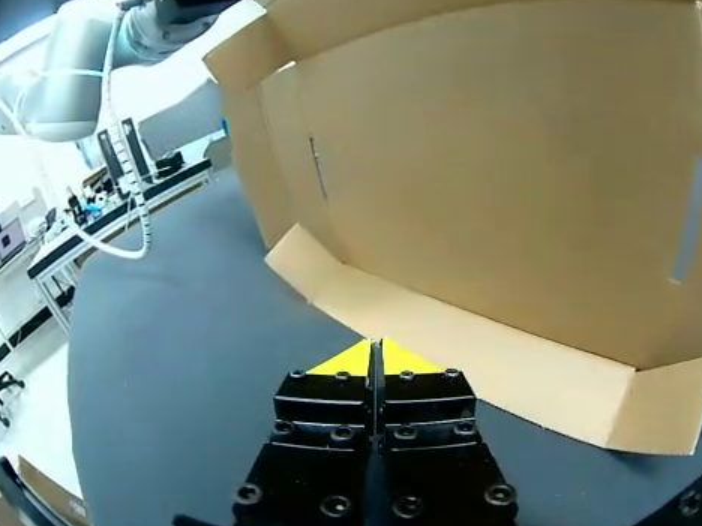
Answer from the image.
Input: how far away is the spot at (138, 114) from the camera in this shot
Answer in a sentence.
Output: The spot at (138, 114) sits about 227.2 centimetres away.
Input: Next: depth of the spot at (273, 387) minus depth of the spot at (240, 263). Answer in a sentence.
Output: That's about -12.7 centimetres.
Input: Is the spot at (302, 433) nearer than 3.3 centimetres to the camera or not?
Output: No.
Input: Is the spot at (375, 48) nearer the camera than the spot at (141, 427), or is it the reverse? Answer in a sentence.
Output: The spot at (375, 48) sits closer.
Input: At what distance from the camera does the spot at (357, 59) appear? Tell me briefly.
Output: Looks like 12.5 centimetres.
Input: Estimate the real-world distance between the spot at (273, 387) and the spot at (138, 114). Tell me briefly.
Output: Just about 324.8 centimetres.
